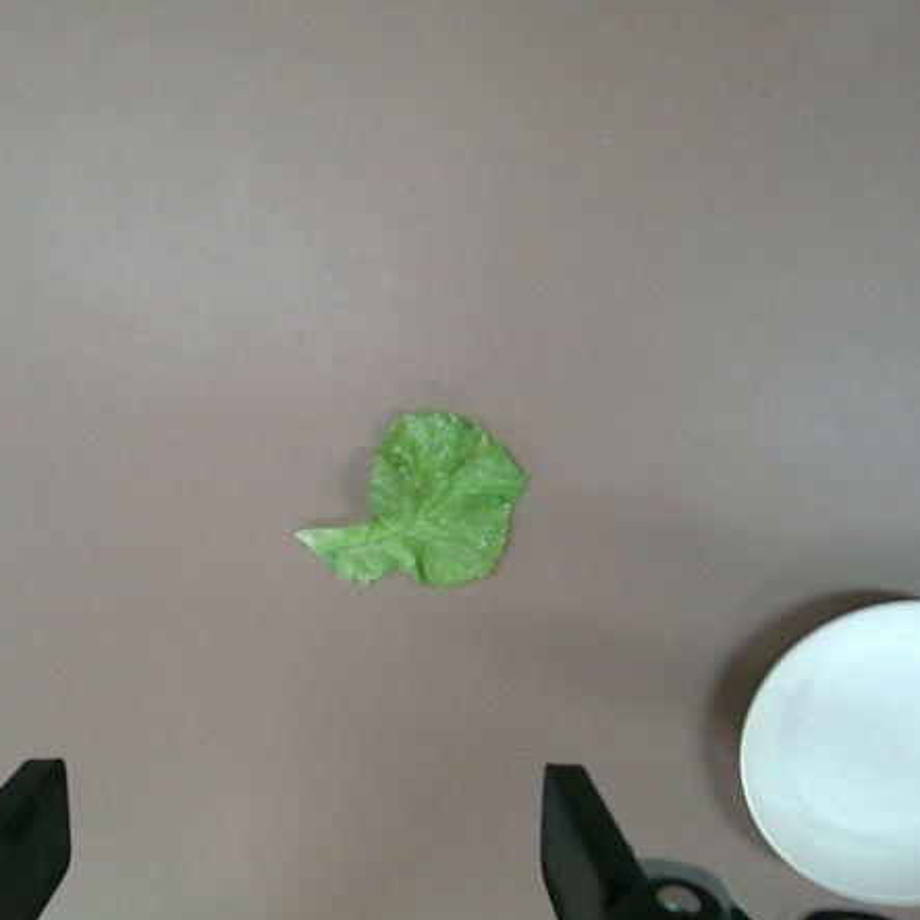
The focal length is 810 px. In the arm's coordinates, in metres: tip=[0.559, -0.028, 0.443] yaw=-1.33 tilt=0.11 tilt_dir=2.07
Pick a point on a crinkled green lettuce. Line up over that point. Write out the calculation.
Crinkled green lettuce: at (447, 486)
Where the gripper would land: (404, 519)
Error right in the image ≈ 0.032 m
Error up in the image ≈ 0.024 m
Image right, in the arm's axes = (cos(yaw), sin(yaw)) = (cos(-1.33), sin(-1.33)) = (0.238, -0.971)
Image up, in the arm's axes = (-sin(yaw), cos(yaw)) = (0.971, 0.238)
Move = error right × image right + error up × image up = 0.032 × (0.238, -0.971) + 0.024 × (0.971, 0.238) = (0.031, -0.025) m
Goal = tip + move = (0.559, -0.028) + (0.031, -0.025) = (0.590, -0.053) m
Distance to move = √(0.031² + (-0.025)²) = 0.040 m
Already lined up (within 0.02 m)? 0.040 ≥ 0.02, so no
